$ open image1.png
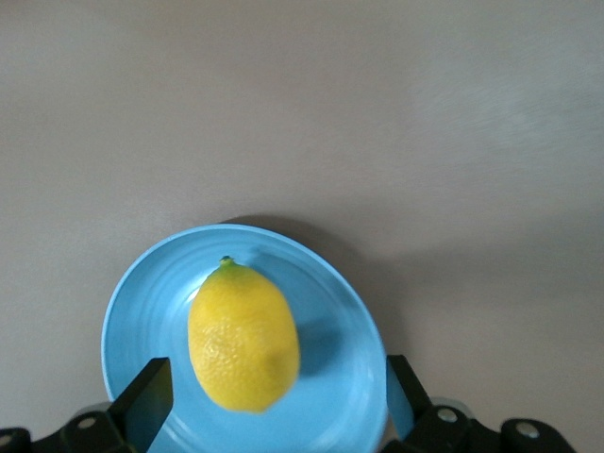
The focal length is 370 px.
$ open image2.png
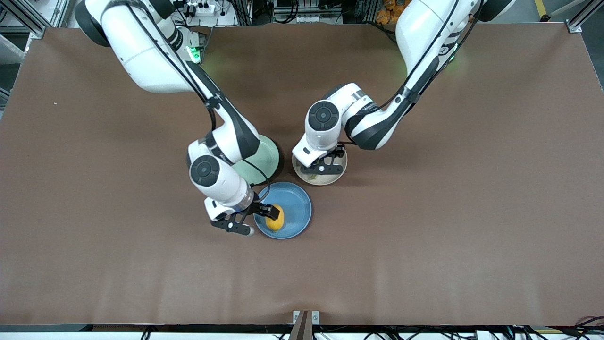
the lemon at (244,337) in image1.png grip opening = 0.059 metres
